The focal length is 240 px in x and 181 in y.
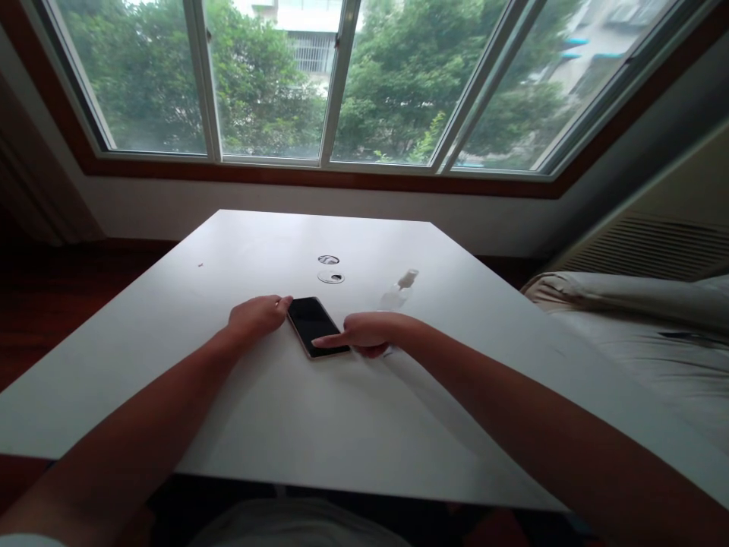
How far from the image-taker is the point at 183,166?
4.828ft

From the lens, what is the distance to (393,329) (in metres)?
0.329

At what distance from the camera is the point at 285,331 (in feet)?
1.299

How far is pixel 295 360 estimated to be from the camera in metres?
0.356

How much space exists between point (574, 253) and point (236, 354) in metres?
2.878

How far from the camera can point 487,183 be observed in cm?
233.6

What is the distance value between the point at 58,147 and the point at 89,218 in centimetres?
72.5

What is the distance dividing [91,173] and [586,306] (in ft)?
9.804

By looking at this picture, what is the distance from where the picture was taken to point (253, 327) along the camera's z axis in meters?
0.307

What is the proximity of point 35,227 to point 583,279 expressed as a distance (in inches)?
145.47

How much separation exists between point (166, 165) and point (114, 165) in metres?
0.335

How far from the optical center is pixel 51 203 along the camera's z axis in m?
1.109

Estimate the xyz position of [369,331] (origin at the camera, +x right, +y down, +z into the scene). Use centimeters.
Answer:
(0.3, 10.7, 34.8)

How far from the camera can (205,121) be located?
1120mm

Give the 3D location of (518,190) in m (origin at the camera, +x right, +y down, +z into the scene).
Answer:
(1.182, -0.903, 2.449)

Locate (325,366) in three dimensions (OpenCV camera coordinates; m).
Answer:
(-0.060, 0.192, 0.368)

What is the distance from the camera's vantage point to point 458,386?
0.307 metres
